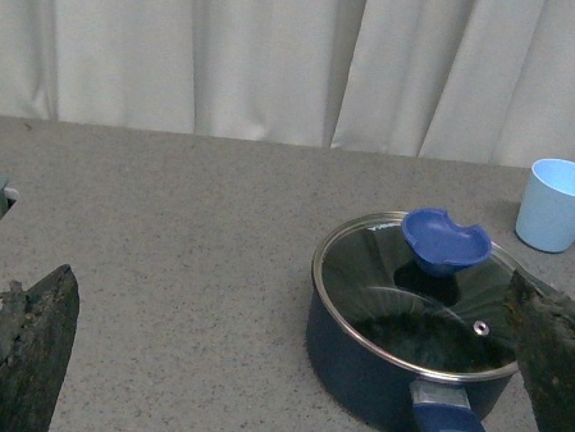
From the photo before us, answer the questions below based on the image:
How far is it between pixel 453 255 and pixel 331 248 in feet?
0.323

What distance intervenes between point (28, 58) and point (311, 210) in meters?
0.446

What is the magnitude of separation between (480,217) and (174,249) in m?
0.369

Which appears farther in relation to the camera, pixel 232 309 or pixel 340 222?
pixel 340 222

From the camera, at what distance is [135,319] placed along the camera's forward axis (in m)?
0.438

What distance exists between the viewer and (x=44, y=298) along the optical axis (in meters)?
0.083

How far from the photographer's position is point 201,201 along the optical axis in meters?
0.595

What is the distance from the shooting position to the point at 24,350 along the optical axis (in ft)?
0.245

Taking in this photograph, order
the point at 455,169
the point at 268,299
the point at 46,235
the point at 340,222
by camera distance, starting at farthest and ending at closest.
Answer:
the point at 455,169, the point at 340,222, the point at 46,235, the point at 268,299

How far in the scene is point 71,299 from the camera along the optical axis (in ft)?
0.302

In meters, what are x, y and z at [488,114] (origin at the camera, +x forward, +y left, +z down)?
(0.695, -0.265, -0.134)

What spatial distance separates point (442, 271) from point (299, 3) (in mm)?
392

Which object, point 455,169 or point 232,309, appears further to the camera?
point 455,169

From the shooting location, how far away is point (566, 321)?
87 millimetres

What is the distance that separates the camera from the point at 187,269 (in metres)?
0.498

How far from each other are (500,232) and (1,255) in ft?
1.795

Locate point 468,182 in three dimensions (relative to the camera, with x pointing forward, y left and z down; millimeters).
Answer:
(702, -239, -45)

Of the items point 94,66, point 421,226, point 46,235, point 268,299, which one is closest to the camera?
point 421,226

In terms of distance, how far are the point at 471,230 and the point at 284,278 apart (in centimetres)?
19.2

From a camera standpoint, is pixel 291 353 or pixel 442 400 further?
pixel 291 353

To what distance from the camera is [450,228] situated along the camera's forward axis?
0.382m

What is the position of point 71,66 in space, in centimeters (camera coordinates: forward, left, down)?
(66.8, 29.7, -20.5)

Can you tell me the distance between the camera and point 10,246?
0.496 metres
